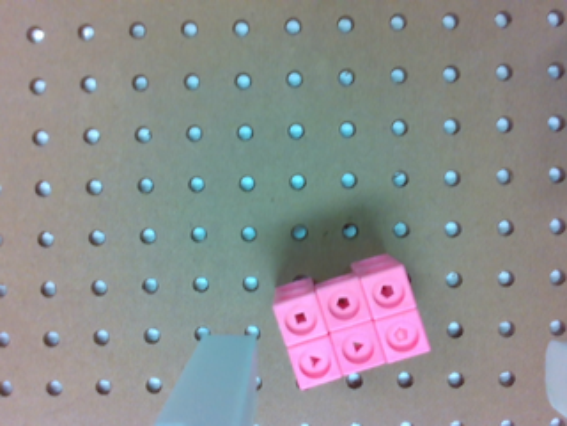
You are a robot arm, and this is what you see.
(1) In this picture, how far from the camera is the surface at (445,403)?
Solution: 27.5 centimetres
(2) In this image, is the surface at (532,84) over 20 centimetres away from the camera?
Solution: yes
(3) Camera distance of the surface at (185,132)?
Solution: 26.9 centimetres
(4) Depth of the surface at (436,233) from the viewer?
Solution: 26.9 centimetres
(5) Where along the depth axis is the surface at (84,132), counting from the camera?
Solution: 27.0 centimetres
